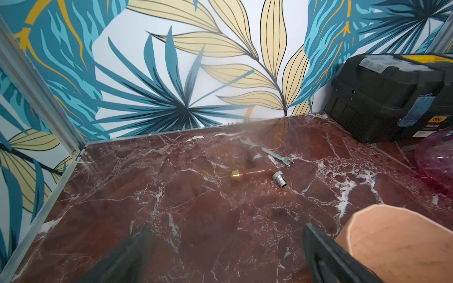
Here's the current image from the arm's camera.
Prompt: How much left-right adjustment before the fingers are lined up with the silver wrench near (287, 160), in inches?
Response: 6.0 in to the right, roughly.

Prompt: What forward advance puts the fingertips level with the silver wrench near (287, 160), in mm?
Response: I'd say 269 mm.

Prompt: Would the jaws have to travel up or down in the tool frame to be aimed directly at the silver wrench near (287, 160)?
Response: Go down.

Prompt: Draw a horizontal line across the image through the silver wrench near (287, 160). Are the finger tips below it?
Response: Yes.

